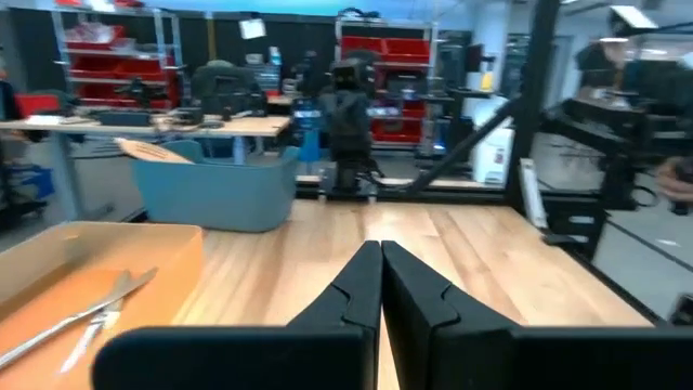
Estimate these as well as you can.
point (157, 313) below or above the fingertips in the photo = below
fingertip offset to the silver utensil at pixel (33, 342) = 31.2 cm to the left, then 18.7 cm down, then 16.7 cm forward
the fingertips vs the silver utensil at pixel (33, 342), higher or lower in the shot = higher
